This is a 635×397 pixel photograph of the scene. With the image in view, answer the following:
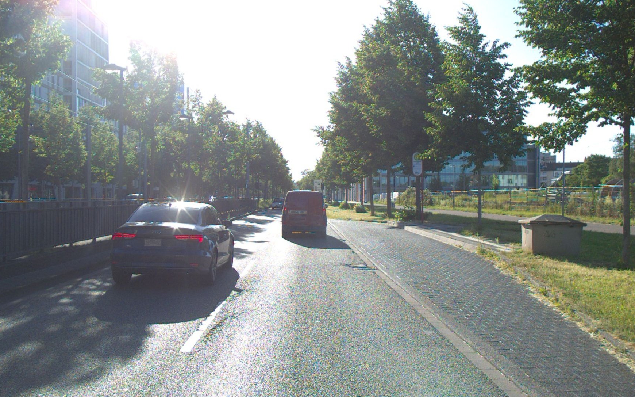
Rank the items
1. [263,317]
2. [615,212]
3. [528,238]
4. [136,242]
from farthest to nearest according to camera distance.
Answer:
[615,212], [528,238], [136,242], [263,317]

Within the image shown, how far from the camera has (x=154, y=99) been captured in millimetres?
21078

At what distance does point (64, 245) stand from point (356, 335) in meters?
8.06

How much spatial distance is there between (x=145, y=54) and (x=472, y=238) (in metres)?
12.9

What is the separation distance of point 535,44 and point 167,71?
13549 millimetres

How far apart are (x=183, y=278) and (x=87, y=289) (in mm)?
1673

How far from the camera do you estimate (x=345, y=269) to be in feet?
42.9

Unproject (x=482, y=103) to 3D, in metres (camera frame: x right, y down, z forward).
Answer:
(5.69, -3.10, 20.28)

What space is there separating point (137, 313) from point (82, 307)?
96cm

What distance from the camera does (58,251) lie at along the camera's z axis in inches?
461

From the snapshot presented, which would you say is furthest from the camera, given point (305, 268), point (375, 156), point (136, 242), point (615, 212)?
point (375, 156)

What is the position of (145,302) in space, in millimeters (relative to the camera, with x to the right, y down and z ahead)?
(-2470, 1426, 8469)

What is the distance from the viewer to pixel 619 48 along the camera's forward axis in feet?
36.6

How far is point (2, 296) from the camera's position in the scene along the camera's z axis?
822 centimetres

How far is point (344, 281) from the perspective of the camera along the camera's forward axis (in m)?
11.1

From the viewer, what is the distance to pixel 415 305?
8.65 metres

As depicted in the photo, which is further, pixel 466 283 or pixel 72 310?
pixel 466 283

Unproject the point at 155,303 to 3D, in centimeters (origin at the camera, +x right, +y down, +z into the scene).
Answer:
(-234, 144, 853)

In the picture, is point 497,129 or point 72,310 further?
point 497,129

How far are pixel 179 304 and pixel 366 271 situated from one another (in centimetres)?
532

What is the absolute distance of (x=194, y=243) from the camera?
9308 mm

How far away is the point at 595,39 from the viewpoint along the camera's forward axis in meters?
11.1

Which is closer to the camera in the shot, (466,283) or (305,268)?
(466,283)
